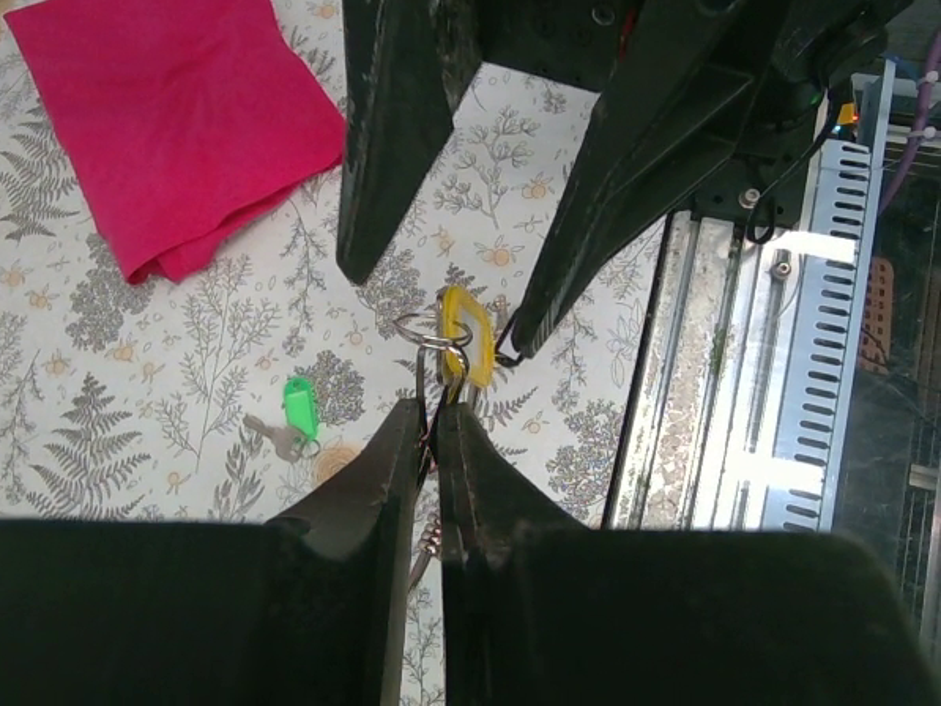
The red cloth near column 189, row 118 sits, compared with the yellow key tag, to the left in the photo.
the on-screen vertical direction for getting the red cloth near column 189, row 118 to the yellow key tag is down
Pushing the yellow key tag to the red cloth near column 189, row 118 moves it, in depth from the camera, farther
